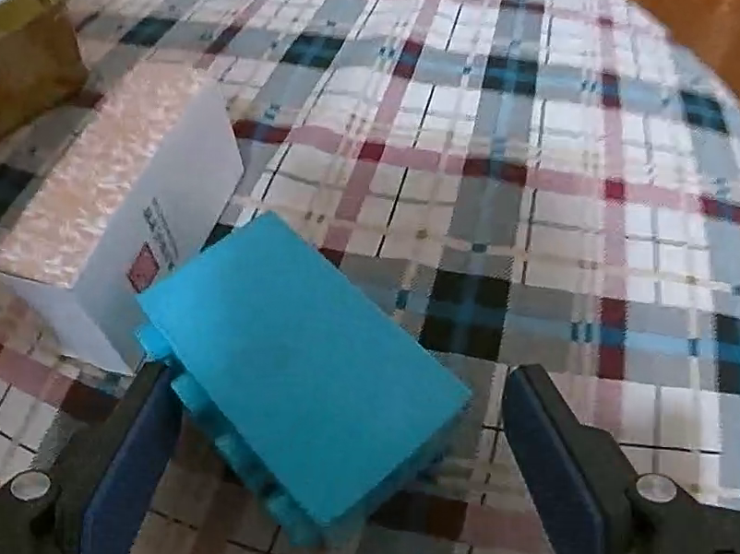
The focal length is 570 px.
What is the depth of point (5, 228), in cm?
16.8
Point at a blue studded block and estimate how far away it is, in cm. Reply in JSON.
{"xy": [311, 372], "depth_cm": 10.5}
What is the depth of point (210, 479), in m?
0.118
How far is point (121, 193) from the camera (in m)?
0.121
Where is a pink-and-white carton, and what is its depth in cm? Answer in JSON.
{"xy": [131, 225], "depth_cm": 12.4}
